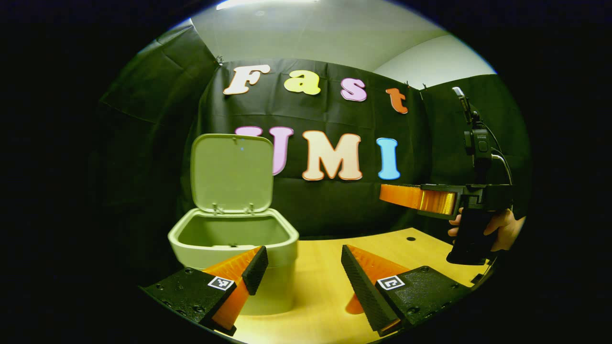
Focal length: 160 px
need distance the yellow table at (325, 268) to the surface at (327, 192)
a) 86.3 cm b) 45.6 cm
=> b
Which is more close to camera, the green bin at (210, 256) or the yellow table at (325, 268)?
a) the yellow table b) the green bin
=> b
How far does the camera sit from the surface at (234, 113)?
a) 73.1 cm b) 125.4 cm
=> a
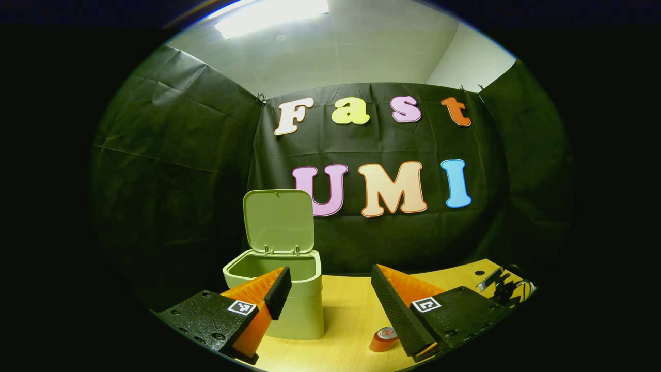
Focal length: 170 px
need distance the surface at (409, 290) to the green desktop bin at (289, 305)
a) 26.5 cm b) 12.5 cm
=> a
Which is more close to camera, the green desktop bin at (289, 305) or the surface at (409, 290)?
a) the green desktop bin at (289, 305) b) the surface at (409, 290)
=> b
How far does the camera sit from the surface at (322, 264)?
a) 80.5 cm b) 169.2 cm c) 355.9 cm
=> a
